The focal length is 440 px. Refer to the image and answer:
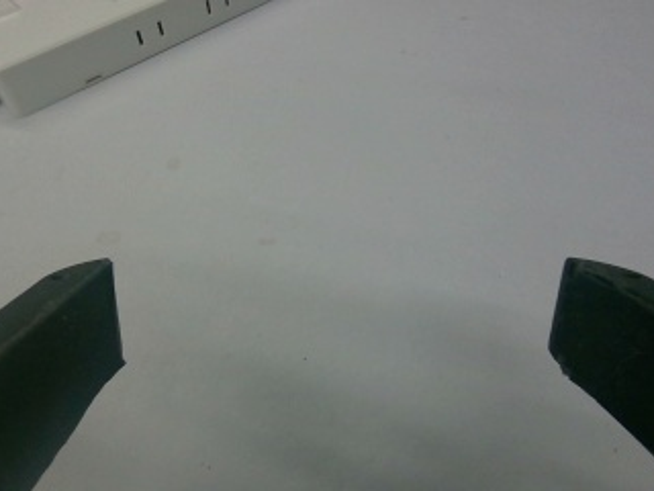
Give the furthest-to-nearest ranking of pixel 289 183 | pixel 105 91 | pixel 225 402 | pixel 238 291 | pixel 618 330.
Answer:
pixel 105 91
pixel 289 183
pixel 238 291
pixel 225 402
pixel 618 330

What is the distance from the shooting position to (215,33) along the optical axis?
0.811 ft

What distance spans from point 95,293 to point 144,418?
6.3cm

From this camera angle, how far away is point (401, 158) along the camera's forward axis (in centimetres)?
19.1

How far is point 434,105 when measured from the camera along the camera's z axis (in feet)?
0.70

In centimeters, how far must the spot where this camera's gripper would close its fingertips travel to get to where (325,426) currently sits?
4.4

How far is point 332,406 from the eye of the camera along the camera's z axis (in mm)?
128

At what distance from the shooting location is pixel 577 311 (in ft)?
0.28

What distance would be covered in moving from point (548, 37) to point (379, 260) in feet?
0.60

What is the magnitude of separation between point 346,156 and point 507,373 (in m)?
0.10

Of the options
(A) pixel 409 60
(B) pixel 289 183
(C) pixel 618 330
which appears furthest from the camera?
(A) pixel 409 60

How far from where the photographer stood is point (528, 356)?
0.14m

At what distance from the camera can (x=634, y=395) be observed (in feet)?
0.25

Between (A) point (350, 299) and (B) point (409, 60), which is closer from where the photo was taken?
(A) point (350, 299)

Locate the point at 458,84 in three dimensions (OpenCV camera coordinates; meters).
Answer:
(0.064, -0.079, 0.224)

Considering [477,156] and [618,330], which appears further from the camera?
[477,156]

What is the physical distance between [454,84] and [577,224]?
9.2 centimetres

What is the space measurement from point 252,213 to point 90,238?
6.1 centimetres

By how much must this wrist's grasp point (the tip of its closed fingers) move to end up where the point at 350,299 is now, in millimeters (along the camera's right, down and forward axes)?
(8, 10, 36)

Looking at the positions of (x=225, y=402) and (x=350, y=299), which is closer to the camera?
(x=225, y=402)

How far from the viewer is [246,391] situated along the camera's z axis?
12.9 cm

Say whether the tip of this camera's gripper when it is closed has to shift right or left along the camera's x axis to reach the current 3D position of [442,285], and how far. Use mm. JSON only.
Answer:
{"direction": "right", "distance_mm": 39}

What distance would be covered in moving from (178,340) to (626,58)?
0.858 ft

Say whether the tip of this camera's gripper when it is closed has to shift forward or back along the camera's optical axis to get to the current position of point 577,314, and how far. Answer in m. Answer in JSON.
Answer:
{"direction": "back", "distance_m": 0.026}

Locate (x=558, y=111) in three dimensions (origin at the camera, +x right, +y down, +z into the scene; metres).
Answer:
(0.107, -0.062, 0.215)

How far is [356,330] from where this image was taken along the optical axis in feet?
0.47

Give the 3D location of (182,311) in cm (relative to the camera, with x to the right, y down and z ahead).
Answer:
(-4.8, 2.2, 14.3)
